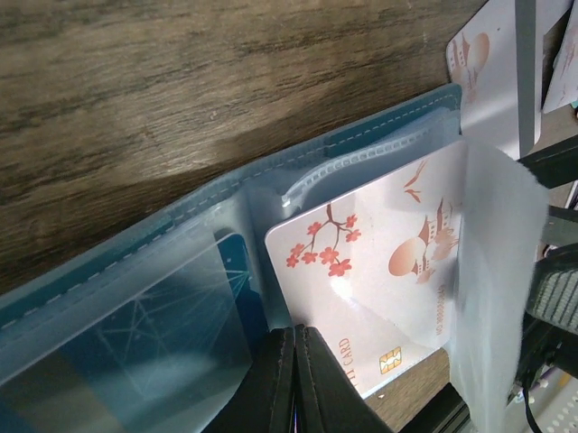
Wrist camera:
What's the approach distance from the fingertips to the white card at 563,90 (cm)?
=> 10.2cm along the approach axis.
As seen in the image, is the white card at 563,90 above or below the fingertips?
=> The white card at 563,90 appears above the fingertips in the image.
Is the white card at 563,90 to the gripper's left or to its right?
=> The answer is right.
